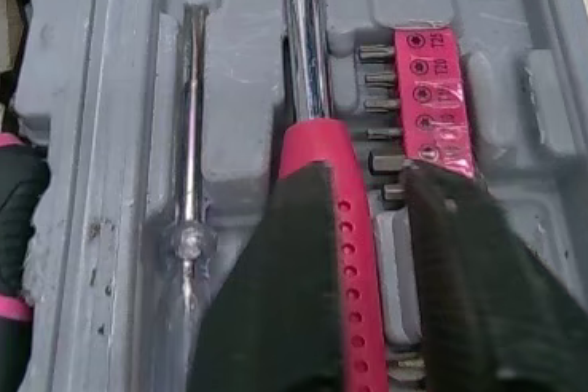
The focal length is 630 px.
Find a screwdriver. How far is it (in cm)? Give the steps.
Position in the image: (190, 241)
Edge pixels: (160, 249), (212, 254)
Span in the image = √((212 − 160)² + (254 − 249)²) = 52 px
Real span ≈ 1.2 cm
Depth = focal length × real span ÷ span in the image = 630 × 1.2 ÷ 52 = 14.5 cm
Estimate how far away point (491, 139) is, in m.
0.153
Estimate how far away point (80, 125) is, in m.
0.147
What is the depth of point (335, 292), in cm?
6.5
